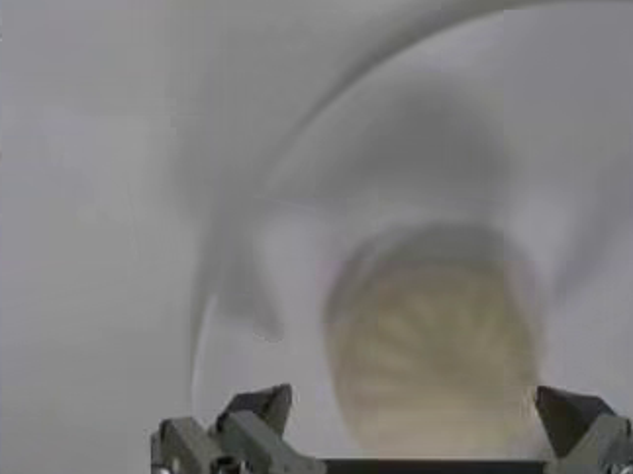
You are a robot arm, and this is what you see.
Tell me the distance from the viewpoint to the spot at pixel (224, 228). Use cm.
Close to 27.3 cm.
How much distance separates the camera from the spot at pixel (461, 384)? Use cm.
It's 26.5 cm away.
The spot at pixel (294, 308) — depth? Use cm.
I'd estimate 26.0 cm.
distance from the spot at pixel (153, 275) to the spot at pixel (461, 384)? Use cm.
13.7 cm
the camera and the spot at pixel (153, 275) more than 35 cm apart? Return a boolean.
false
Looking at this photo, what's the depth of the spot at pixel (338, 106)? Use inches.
The camera is 9.6 in from the spot at pixel (338, 106).
